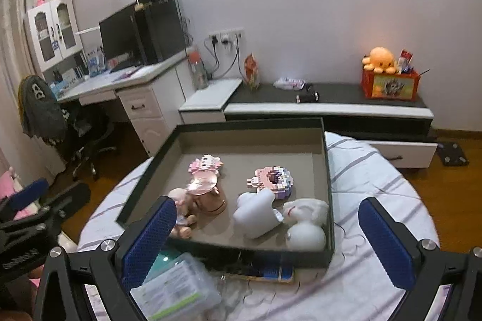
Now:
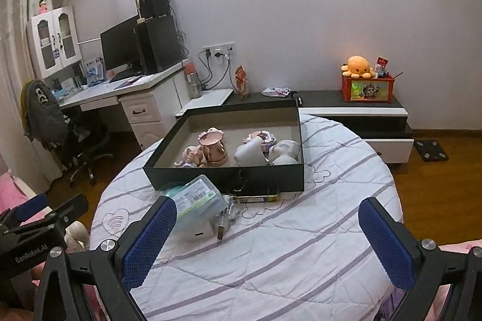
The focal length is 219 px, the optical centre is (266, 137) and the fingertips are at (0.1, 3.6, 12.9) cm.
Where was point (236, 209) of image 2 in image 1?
[236, 293]
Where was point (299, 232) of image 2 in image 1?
out of view
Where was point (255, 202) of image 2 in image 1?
[262, 282]
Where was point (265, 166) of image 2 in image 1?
[277, 250]
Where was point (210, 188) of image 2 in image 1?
[196, 281]
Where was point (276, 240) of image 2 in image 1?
out of view
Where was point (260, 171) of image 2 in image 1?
[270, 254]
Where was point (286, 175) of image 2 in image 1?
[306, 257]
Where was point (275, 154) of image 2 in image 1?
[292, 219]
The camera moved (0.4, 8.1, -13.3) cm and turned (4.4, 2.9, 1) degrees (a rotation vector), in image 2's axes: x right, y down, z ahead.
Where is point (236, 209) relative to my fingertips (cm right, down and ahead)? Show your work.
In image 1: (236, 293)
Lens distortion: too large to triangulate
Depth by eye ≈ 31.7 cm
Right of the camera ≈ -4.5 cm
Down from the camera ≈ 11.0 cm
From the fingertips = (right, down, depth) - fingertips = (-4.5, 11.0, 31.7) - (0.1, 3.6, 12.9) = (-4.6, 7.4, 18.8) cm
Between the fingers? no
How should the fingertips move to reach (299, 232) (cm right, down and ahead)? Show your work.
In image 1: out of view, so can't triangulate
Depth by eye ≈ 27.0 cm
Right of the camera ≈ 4.4 cm
Down from the camera ≈ 12.7 cm
From the fingertips = (right, down, depth) - fingertips = (4.4, 12.7, 27.0) - (0.1, 3.6, 12.9) = (4.3, 9.1, 14.1) cm
Between the fingers? no
